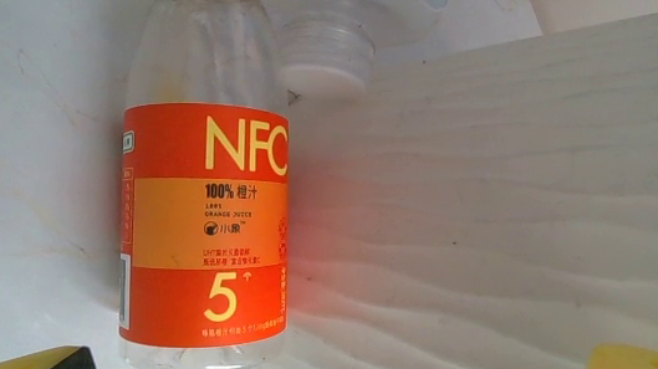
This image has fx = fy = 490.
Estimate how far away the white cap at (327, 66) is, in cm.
20.1
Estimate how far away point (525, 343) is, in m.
0.133
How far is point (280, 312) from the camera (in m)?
0.166
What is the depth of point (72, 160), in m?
0.168
